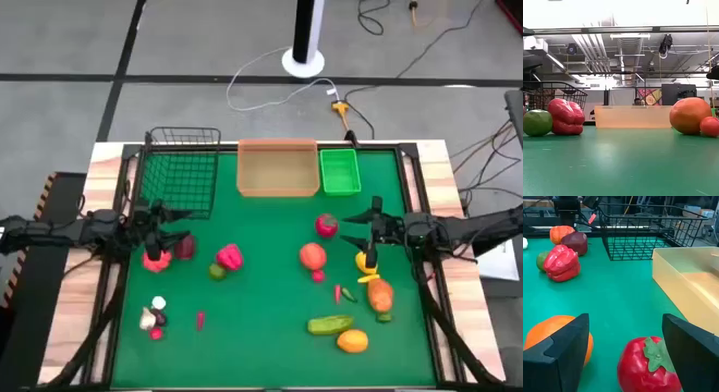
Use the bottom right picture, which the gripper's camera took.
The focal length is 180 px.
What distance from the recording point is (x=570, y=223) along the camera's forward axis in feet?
2.077

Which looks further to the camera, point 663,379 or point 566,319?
point 566,319

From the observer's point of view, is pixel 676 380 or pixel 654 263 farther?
pixel 654 263

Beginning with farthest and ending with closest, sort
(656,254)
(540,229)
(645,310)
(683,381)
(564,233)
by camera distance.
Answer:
(540,229)
(564,233)
(656,254)
(645,310)
(683,381)

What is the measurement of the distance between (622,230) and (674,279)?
482mm

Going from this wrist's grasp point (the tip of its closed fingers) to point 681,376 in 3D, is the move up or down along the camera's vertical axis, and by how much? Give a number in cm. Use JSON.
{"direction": "down", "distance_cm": 2.4}

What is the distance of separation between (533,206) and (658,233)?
127.5 cm

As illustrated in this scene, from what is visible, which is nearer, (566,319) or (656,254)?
(566,319)

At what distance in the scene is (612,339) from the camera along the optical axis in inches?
10.20

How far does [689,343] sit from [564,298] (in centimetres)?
28.9

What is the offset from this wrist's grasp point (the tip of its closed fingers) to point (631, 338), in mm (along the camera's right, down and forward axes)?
(10, 49, 154)

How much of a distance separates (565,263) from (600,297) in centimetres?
10.5

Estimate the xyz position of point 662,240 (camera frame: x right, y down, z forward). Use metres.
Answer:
(0.160, -0.210, 0.698)

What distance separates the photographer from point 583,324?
0.290 feet

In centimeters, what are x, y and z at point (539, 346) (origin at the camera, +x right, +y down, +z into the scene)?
(-3.1, 2.0, 6.5)

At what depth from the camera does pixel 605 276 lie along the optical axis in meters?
0.419

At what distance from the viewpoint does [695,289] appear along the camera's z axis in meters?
0.269

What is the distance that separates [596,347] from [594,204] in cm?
40.9

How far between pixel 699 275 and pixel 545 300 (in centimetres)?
36.9

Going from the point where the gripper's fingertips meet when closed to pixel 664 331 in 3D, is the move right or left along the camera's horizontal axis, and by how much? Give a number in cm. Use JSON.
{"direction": "right", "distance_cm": 2.2}

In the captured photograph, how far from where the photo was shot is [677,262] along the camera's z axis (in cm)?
43.9

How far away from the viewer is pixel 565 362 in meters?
0.064

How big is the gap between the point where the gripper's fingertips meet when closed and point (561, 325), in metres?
0.107

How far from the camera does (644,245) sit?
0.628 m

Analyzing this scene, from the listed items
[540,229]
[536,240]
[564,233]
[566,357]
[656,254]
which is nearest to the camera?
[566,357]

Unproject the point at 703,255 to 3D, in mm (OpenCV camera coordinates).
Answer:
(206, -97, 449)

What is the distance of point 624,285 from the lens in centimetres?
39.1
